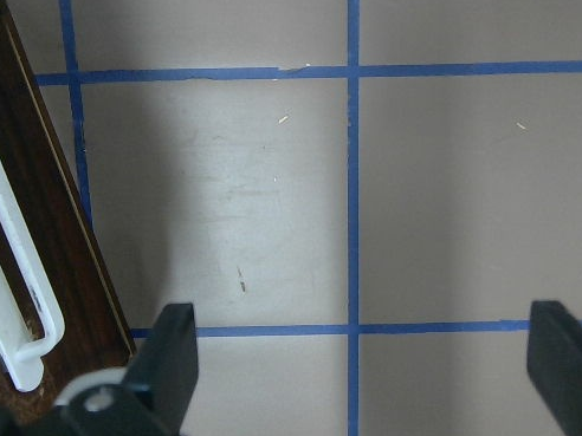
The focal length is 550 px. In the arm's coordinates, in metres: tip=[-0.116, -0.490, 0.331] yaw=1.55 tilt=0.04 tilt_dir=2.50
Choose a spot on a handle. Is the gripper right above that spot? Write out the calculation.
Handle: pixel (21, 353)
Where the gripper would land: (335, 160)
Gap right in the image ≈ -0.196 m
Gap up in the image ≈ -0.094 m
Image right, in the arm's axes = (cos(yaw), sin(yaw)) = (cos(1.55), sin(1.55)) = (0.021, 1.000)
Image up, in the arm's axes = (-sin(yaw), cos(yaw)) = (-1.000, 0.021)
Move = gap right * image right + gap up * image up = -0.196 * (0.021, 1.000) + (-0.094) * (-1.000, 0.021) = (0.090, -0.198) m
Goal = tip + move = (-0.116, -0.490) + (0.090, -0.198) = (-0.026, -0.688) m
Length of the move = sqrt(0.090^2 + (-0.198)^2) = 0.217 m
Lined up (within 0.02 m)? 0.217 >= 0.02, so no
